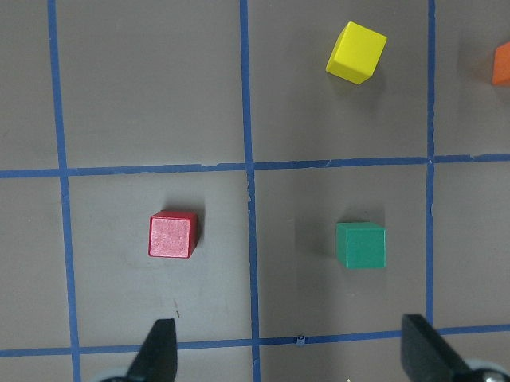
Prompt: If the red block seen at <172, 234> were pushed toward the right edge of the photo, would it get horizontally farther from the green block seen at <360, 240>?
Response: no

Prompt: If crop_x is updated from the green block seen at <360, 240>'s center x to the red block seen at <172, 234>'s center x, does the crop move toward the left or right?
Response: left

